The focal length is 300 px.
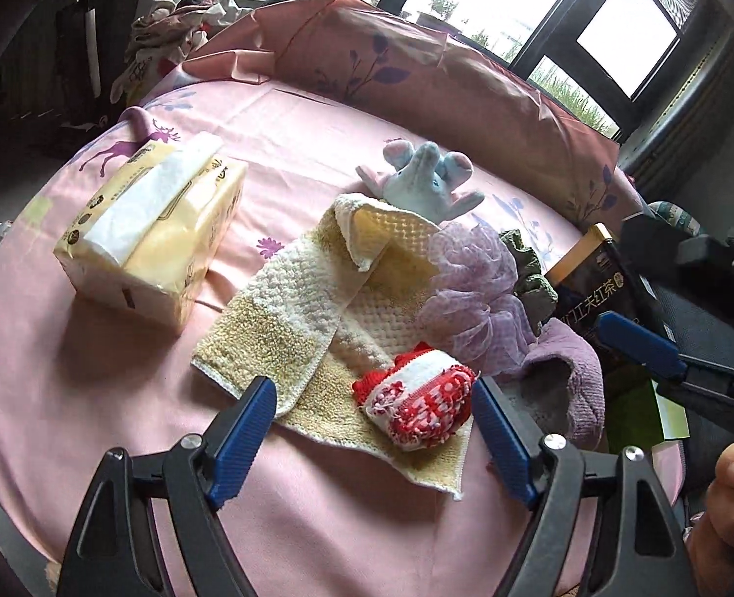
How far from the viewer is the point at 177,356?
0.481ft

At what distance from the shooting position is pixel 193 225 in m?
0.14

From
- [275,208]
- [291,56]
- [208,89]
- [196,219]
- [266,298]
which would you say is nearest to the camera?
[196,219]

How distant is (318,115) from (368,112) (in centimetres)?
15.8

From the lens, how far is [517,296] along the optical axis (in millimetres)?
232

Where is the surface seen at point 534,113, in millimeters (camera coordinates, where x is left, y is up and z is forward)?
(-347, 391, 474)

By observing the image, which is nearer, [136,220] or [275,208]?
[136,220]

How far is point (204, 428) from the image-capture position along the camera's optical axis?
0.13 meters

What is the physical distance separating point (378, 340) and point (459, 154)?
0.669 feet

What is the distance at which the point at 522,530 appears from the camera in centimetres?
14.9

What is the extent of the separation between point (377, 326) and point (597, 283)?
21.7cm

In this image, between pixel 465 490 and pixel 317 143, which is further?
pixel 317 143

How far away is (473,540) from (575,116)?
164.3 cm

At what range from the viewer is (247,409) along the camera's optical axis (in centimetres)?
9.1

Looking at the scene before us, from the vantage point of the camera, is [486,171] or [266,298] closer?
[266,298]

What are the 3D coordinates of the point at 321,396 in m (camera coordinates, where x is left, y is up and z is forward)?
(0.026, -0.055, 0.162)

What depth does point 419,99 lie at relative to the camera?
1.519 feet

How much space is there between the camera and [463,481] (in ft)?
0.53

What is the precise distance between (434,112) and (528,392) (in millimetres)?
505

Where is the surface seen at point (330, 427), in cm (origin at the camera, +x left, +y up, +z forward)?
(2.0, -6.9, 15.1)

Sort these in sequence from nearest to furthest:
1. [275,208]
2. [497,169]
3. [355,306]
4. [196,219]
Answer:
[196,219], [355,306], [275,208], [497,169]

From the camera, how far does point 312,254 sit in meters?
0.21

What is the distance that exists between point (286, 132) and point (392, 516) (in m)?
0.38
